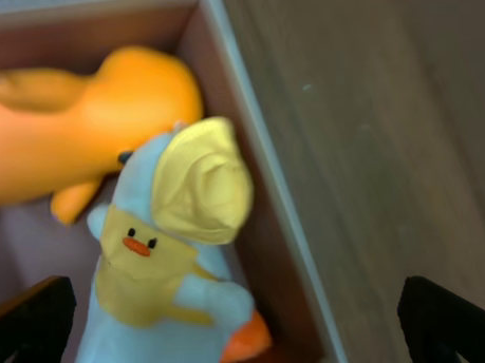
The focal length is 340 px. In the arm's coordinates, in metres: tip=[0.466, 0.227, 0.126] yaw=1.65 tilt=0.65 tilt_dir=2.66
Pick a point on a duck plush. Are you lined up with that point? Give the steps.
Duck plush: at (166, 259)
Spot straight below the gripper: (175, 262)
Gap right in the picture ≈ -0.005 m
Gap up in the picture ≈ 0.002 m
Picture right, in the arm's axes = (cos(yaw), sin(yaw)) = (cos(1.65), sin(1.65)) = (-0.079, 0.997)
Picture up, in the arm's axes = (-sin(yaw), cos(yaw)) = (-0.997, -0.079)
Move = gap right × picture right + gap up × picture up = -0.005 × (-0.079, 0.997) + 0.002 × (-0.997, -0.079) = (-0.002, -0.005) m
Goal = tip + move = (0.466, 0.227) + (-0.002, -0.005) = (0.464, 0.222) m
Length of the move = √((-0.002)² + (-0.005)²) = 0.005 m
Lined up (within 0.02 m)? 0.005 < 0.02, so yes
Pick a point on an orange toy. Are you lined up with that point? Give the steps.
Orange toy: at (35, 110)
Spot straight below the gripper: (175, 262)
Gap right in the picture ≈ -0.061 m
Gap up in the picture ≈ 0.065 m
Picture right, in the arm's axes = (cos(yaw), sin(yaw)) = (cos(1.65), sin(1.65)) = (-0.079, 0.997)
Picture up, in the arm's axes = (-sin(yaw), cos(yaw)) = (-0.997, -0.079)
Move = gap right × picture right + gap up × picture up = -0.061 × (-0.079, 0.997) + 0.065 × (-0.997, -0.079) = (-0.060, -0.066) m
Goal = tip + move = (0.466, 0.227) + (-0.060, -0.066) = (0.406, 0.161) m
Length of the move = √((-0.060)² + (-0.066)²) = 0.089 m
Lined up (within 0.02 m)? 0.089 ≥ 0.02, so no
